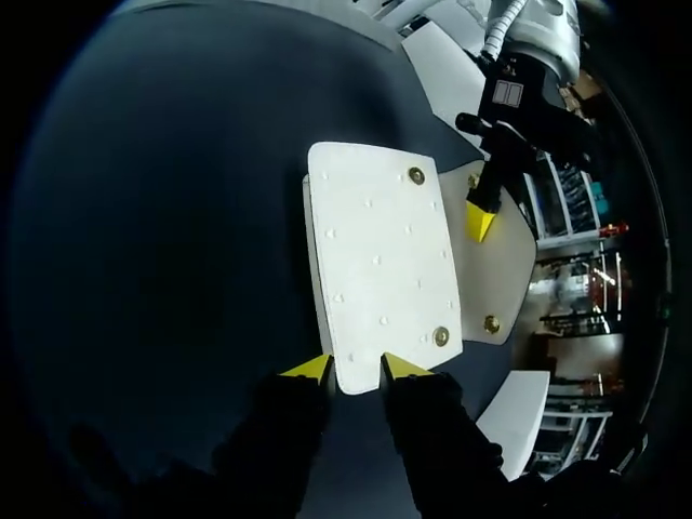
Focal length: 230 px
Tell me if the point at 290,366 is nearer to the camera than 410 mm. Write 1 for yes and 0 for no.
1
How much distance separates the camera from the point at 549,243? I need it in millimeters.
Roughly 1567 mm.
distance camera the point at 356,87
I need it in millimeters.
Around 281 mm.
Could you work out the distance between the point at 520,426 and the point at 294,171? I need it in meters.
0.626 m or so.
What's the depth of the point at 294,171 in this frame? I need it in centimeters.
The point at 294,171 sits about 20.6 cm away.
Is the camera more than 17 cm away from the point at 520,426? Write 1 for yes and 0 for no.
1
